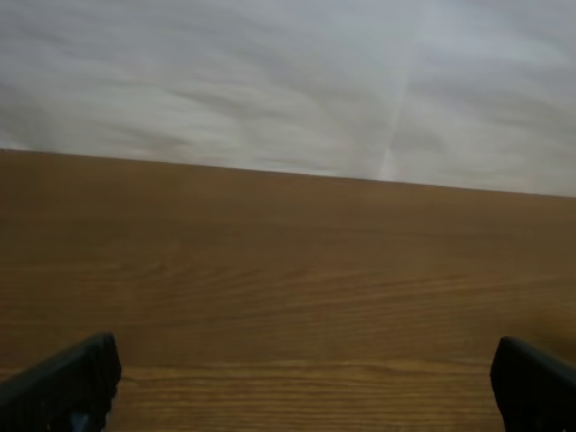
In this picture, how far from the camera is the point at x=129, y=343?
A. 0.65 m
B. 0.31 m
B.
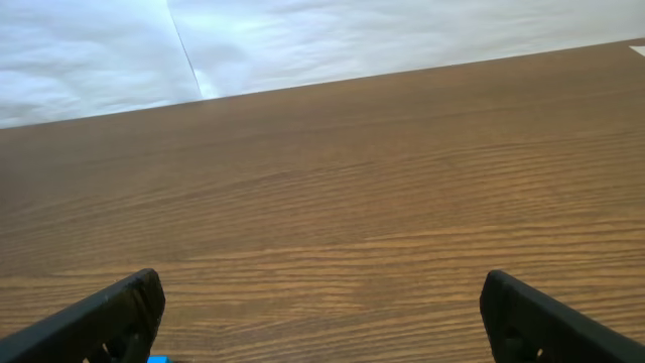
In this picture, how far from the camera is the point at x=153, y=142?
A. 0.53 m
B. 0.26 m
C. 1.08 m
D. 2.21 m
A.
